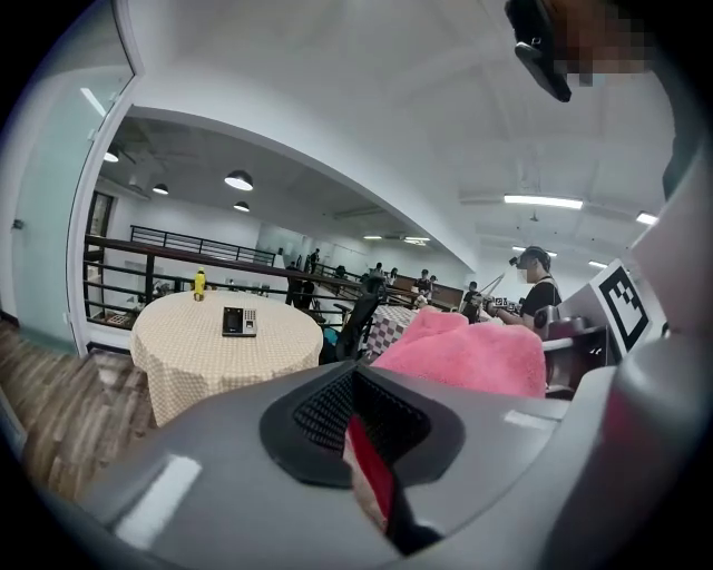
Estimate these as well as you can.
nearest pick (pixel column 439, row 174, the round bench @ column 213, row 356): round bench @ column 213, row 356
Euclidean the yellow bottle @ column 201, row 284–the round bench @ column 213, row 356 (m): 0.66
range pixel column 414, row 197 to pixel column 216, row 195 (m): 6.83
the yellow bottle @ column 201, row 284 camera range (m): 0.90
measured depth of pixel column 331, row 254 (m): 8.07
